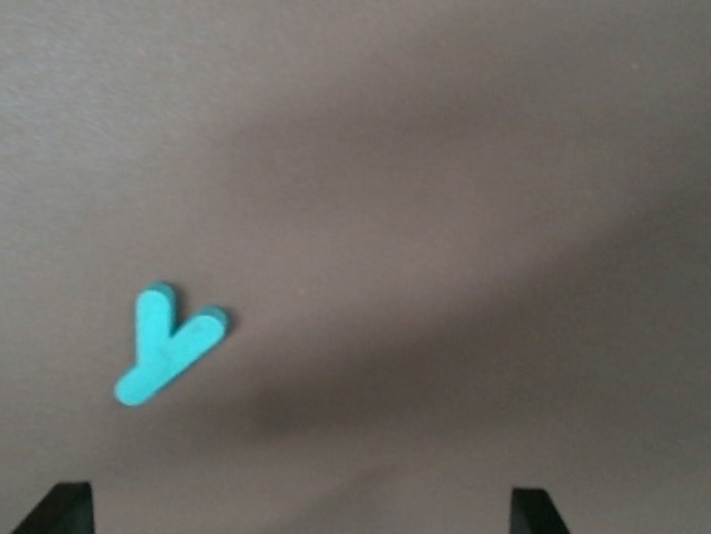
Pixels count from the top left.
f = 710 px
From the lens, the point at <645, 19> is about 0.18 meters away.
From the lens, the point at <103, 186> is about 0.18 meters away.
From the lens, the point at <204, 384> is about 0.20 meters away.
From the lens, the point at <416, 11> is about 0.18 meters away.
